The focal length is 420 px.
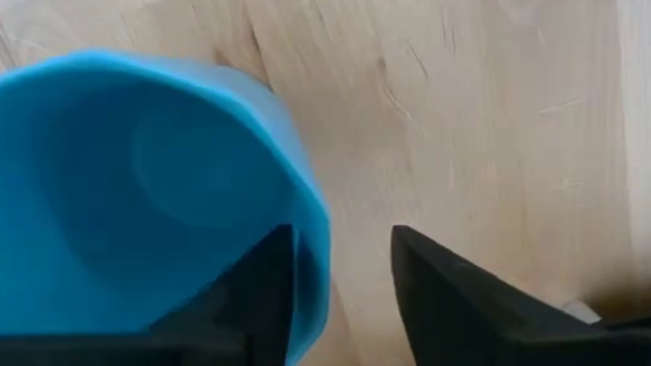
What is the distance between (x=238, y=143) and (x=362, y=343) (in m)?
0.12

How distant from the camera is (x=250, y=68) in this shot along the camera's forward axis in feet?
0.53

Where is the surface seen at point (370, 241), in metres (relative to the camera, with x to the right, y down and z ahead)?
(0.020, 0.026, 0.188)

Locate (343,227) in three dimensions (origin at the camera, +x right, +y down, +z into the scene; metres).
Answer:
(0.008, 0.019, 0.185)

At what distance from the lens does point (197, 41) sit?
15.8 centimetres

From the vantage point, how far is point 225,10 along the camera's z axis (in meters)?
0.15

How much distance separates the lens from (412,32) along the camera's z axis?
0.525ft

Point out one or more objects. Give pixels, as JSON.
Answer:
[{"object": "handled mug", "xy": [110, 187]}]

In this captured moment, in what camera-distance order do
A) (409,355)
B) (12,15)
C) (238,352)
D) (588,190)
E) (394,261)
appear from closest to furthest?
(238,352)
(394,261)
(12,15)
(588,190)
(409,355)

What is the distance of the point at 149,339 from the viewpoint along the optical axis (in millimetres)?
35

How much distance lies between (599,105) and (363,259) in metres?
0.12

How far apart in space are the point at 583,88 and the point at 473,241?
0.08m

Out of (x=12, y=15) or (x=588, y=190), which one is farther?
(x=588, y=190)

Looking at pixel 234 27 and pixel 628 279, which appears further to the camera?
pixel 628 279

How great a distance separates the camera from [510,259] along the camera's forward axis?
0.636 feet

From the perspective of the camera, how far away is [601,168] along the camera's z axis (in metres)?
0.18

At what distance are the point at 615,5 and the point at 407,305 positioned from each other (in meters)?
0.15

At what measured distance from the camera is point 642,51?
0.17m
